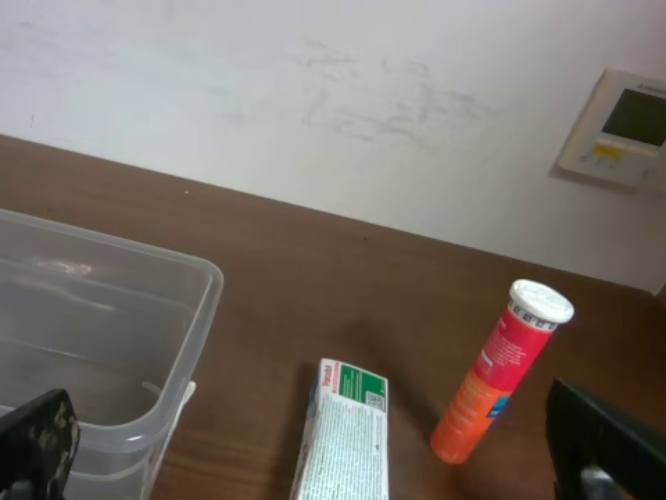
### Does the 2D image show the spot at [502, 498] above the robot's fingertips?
No.

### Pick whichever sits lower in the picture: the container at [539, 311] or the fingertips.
The fingertips are lower in the picture.

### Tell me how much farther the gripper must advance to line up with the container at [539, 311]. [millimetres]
The container at [539, 311] lies ahead of the gripper tips, along the gripper axis, by 135 millimetres.

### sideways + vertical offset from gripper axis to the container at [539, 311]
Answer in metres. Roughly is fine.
The alignment correction needed for the container at [539, 311] in gripper coordinates is 0.13 metres to the right and 0.06 metres down.

